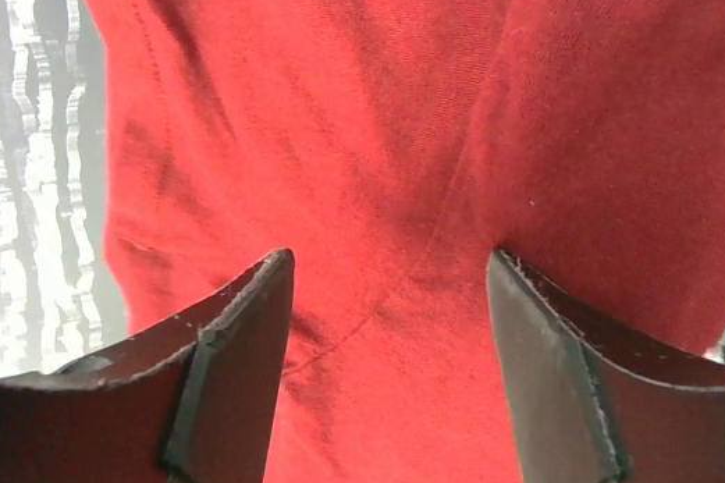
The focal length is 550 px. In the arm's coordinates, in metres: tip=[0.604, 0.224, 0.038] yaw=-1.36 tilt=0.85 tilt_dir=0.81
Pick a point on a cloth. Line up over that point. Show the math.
Cloth: at (391, 66)
Spot straight below the gripper: (418, 246)
Offset right in the picture ≈ -0.003 m
Offset up in the picture ≈ 0.053 m
Picture right, in the arm's axes = (cos(yaw), sin(yaw)) = (cos(-1.36), sin(-1.36)) = (0.209, -0.978)
Picture up, in the arm's axes = (-sin(yaw), cos(yaw)) = (0.978, 0.209)
Move = offset right · picture right + offset up · picture up = -0.003 · (0.209, -0.978) + 0.053 · (0.978, 0.209) = (0.051, 0.014) m
Target = tip + move = (0.604, 0.224) + (0.051, 0.014) = (0.655, 0.238) m
Length of the move = √(0.051² + 0.014²) = 0.053 m
Lined up before the move (within 0.02 m)? 0.053 ≥ 0.02, so no
